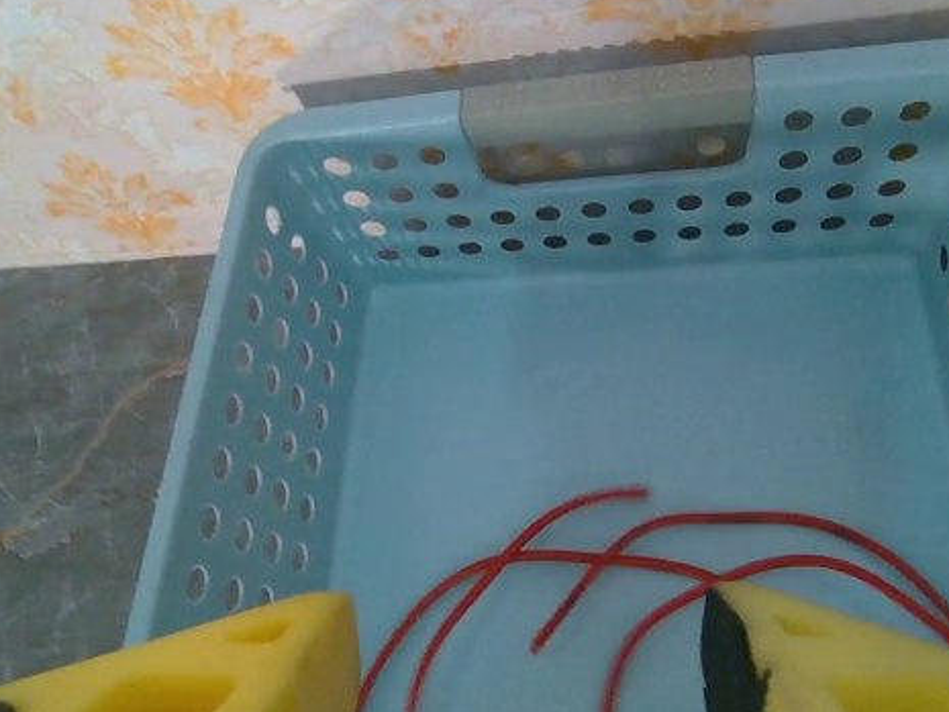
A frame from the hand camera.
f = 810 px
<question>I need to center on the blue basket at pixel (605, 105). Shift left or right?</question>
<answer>Easy: right.</answer>
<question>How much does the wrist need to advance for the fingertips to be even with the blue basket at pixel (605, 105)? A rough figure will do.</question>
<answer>About 15 cm, forward only.</answer>
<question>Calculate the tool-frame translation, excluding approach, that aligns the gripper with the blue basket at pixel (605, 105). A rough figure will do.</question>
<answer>Shift 2 cm to the right and 3 cm up.</answer>
